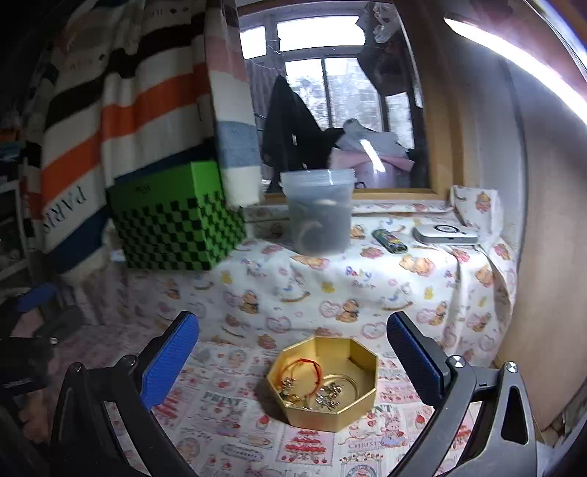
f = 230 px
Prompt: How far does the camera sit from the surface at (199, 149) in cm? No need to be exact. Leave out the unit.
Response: 34

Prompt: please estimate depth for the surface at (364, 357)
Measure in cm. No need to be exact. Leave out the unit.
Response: 25

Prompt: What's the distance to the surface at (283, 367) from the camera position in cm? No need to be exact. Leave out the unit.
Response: 25

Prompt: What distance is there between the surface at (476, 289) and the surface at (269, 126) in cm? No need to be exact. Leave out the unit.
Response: 55

